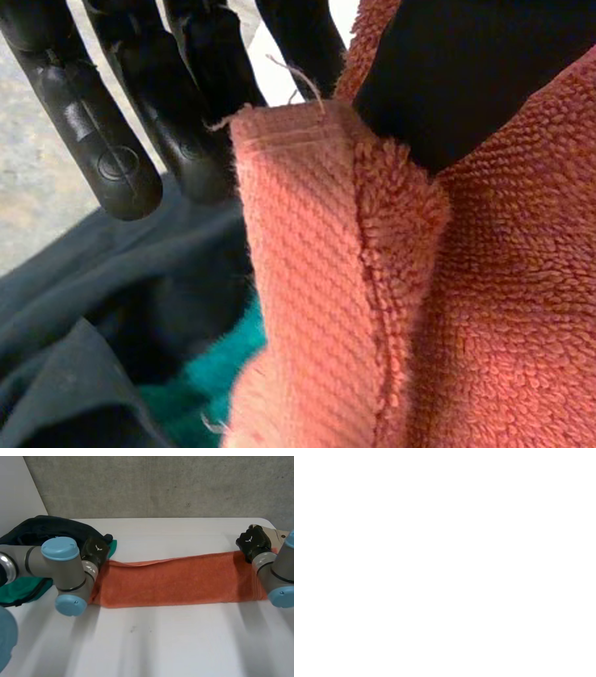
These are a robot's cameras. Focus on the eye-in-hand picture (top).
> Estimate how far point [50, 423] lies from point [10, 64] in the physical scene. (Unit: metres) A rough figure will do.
0.44
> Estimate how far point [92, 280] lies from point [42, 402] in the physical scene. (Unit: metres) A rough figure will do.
0.09
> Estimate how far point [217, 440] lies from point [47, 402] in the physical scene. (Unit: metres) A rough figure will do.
0.06
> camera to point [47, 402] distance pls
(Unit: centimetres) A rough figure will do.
14
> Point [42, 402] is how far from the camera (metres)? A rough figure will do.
0.14
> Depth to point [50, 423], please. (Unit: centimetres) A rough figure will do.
14
